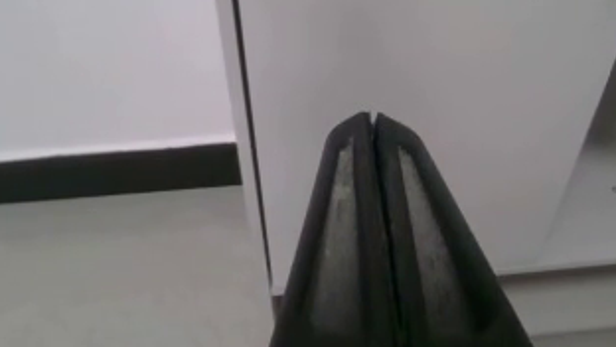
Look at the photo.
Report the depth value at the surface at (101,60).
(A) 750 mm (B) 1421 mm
(A) 750 mm
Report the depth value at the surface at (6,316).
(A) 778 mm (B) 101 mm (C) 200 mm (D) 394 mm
(A) 778 mm
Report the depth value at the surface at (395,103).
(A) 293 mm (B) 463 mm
(B) 463 mm
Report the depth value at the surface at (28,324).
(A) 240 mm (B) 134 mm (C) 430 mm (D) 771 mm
(D) 771 mm
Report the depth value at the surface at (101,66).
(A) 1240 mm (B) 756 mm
(B) 756 mm
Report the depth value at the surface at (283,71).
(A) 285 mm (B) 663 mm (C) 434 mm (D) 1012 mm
(C) 434 mm
